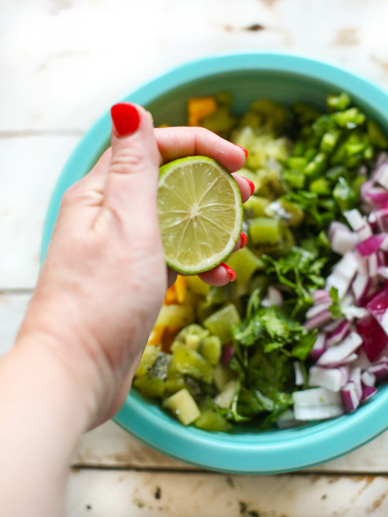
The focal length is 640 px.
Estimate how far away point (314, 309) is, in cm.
32.9
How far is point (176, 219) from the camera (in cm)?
26.9
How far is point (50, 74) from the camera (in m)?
0.388
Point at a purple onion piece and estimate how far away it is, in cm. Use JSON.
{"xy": [350, 397], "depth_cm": 30.8}
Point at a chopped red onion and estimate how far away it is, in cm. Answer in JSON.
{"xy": [316, 404], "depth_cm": 31.8}
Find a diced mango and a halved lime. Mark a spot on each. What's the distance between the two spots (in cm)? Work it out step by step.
Diced mango: pixel (200, 109), depth ≈ 35.9 cm
Halved lime: pixel (198, 213), depth ≈ 27.2 cm
Difference in the image plane ≈ 6.4 cm
Depth difference = 35.9 - 27.2 = 8.7 cm
Straight-line distance = sqrt(difference in the image plane^2 + depth difference^2) = sqrt(6.4^2 + 8.7^2) = 10.8 cm
